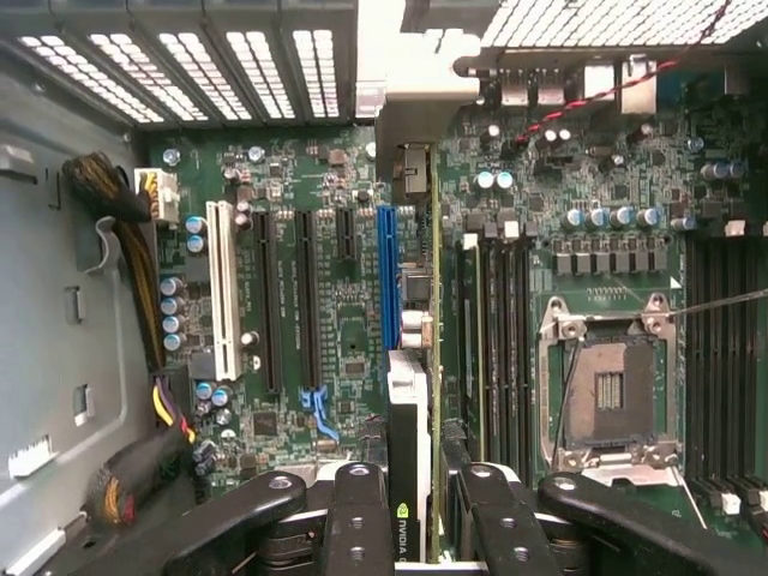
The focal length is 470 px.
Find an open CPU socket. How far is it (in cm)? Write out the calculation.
Position in the image: (606, 390)
Opposite edges: (539, 391), (676, 388)
Size in the image = sqrt((676 - 539)^2 + (391 - 388)^2) = 137 px
Physical size ≈ 7.7 cm
Distance from the camera = focal length * physical size / size in the image = 470 * 7.7 / 137 = 26.4 cm
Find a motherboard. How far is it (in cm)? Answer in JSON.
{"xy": [335, 180], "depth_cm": 23.9}
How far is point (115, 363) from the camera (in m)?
0.207
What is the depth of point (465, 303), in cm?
23.5
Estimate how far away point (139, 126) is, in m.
0.223
